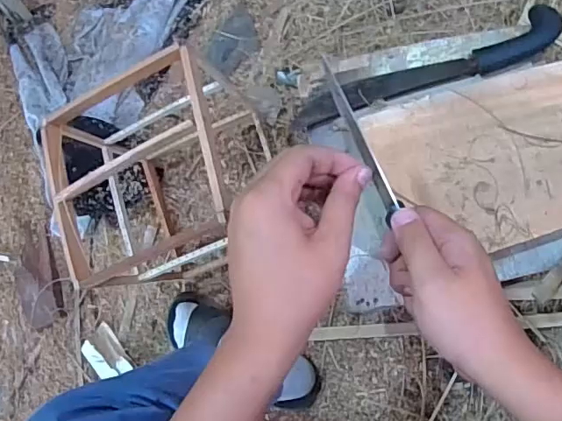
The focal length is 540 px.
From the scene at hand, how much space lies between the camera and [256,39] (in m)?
0.958

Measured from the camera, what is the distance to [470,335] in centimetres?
30.7

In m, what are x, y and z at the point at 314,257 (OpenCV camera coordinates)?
(0.020, 0.029, 0.327)

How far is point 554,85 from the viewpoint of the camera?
0.560 meters

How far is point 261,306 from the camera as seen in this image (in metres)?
0.317

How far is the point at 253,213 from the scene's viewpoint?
328 mm

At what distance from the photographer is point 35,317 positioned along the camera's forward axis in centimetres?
102.8

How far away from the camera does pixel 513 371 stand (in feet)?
0.974

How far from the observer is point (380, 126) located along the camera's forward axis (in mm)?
590

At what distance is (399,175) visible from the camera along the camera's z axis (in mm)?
581
